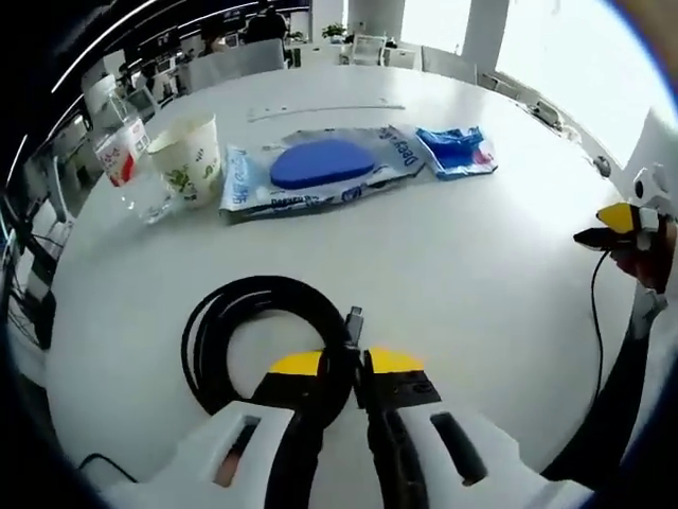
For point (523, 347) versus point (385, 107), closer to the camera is point (523, 347).
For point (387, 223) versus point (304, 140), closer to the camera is point (387, 223).
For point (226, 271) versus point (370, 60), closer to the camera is point (226, 271).
